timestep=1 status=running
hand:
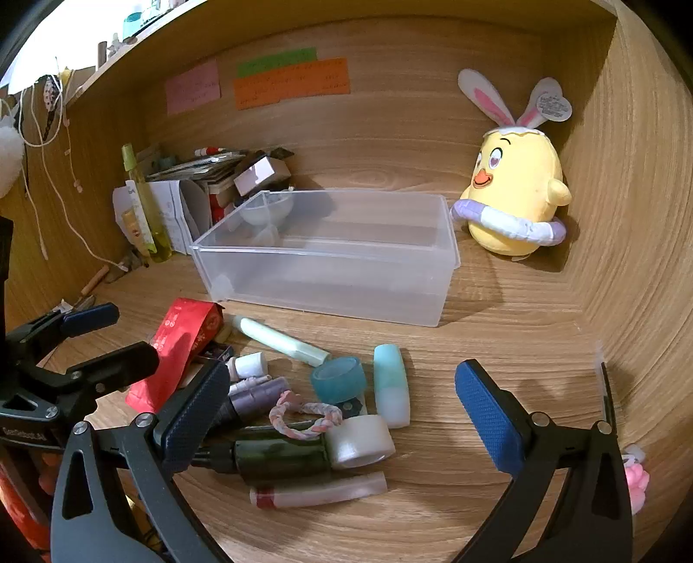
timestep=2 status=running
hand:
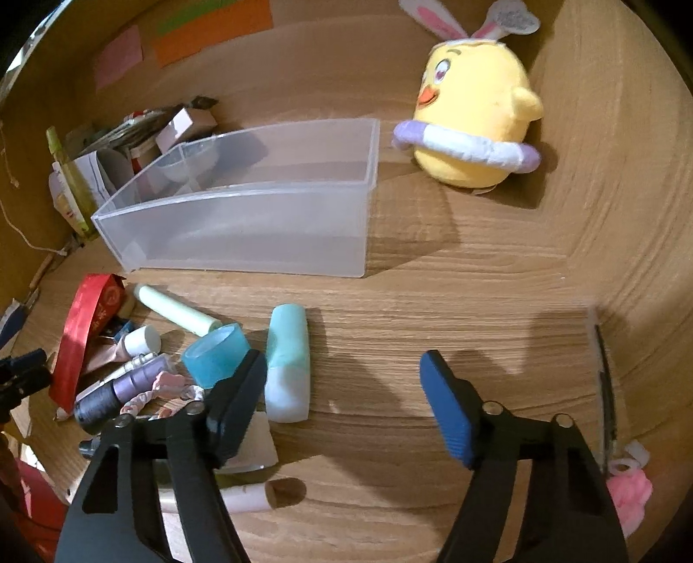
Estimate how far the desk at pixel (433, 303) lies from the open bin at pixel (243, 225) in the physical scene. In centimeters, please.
13.5
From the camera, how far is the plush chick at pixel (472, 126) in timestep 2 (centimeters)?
18.1
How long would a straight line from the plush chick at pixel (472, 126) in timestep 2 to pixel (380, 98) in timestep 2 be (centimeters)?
18.3
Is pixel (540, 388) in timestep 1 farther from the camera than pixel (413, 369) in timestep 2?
yep
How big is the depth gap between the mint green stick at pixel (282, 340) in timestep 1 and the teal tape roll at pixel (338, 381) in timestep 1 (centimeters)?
5.7
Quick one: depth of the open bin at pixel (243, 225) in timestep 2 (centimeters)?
16.3
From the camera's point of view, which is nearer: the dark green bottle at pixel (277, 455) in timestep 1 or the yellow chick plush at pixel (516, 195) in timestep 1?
dark green bottle
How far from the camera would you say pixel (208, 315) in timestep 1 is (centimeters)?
22.4
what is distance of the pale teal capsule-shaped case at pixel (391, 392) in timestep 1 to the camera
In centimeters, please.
17.7
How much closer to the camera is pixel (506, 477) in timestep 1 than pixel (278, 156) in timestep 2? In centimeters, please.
15.3
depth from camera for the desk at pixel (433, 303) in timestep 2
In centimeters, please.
17.0
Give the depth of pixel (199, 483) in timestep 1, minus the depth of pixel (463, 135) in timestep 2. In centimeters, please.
-4.6
